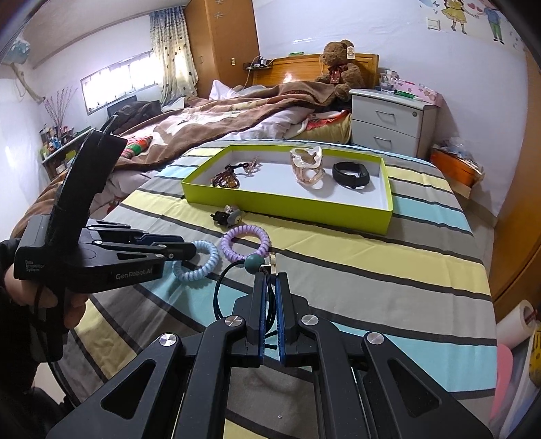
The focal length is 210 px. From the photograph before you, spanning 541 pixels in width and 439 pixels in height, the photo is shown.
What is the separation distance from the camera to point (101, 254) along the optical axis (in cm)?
10.8

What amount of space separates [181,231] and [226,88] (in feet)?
6.821

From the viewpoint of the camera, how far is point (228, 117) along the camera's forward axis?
102.9 centimetres

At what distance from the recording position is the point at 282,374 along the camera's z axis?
119mm

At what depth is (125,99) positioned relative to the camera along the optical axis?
184.8 centimetres

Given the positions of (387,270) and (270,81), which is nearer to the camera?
(387,270)

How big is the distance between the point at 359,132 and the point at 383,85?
347 mm

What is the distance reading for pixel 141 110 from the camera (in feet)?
6.204

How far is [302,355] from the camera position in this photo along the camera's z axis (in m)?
0.060

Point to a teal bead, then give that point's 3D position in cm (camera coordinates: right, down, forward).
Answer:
[254, 263], at (-1.1, 2.8, 13.5)

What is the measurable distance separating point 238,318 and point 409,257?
0.190 meters

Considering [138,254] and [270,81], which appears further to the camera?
[270,81]

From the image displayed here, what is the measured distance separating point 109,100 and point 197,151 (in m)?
2.655

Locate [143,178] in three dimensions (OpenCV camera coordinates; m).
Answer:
(-0.395, -0.129, 0.562)

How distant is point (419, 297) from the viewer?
14.6 centimetres

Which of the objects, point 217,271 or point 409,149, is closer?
point 217,271

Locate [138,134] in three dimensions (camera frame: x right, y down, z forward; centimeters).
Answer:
(-103.4, -67.7, 132.6)

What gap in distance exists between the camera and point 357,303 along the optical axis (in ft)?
0.512
